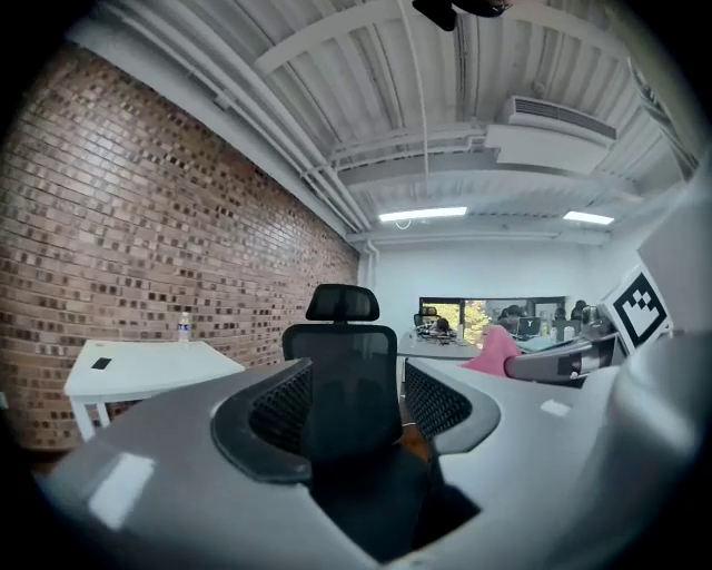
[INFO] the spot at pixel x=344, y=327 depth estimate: 73.6 centimeters
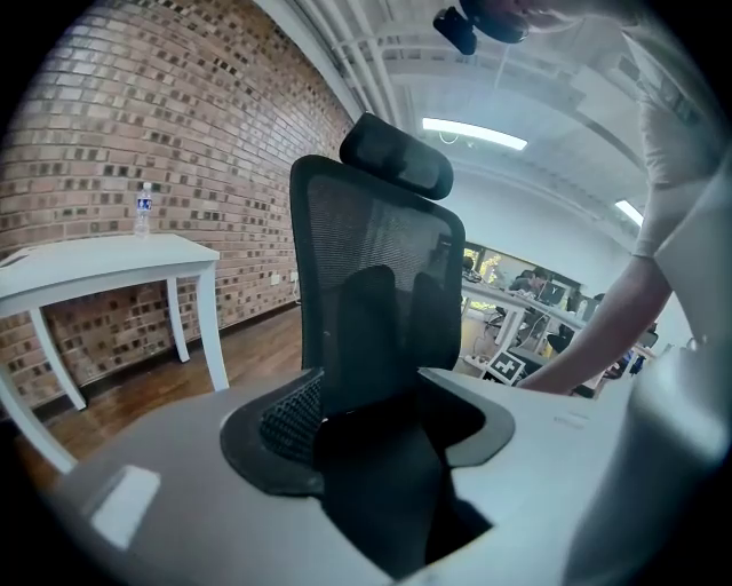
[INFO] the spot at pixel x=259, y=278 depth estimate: 127.0 centimeters
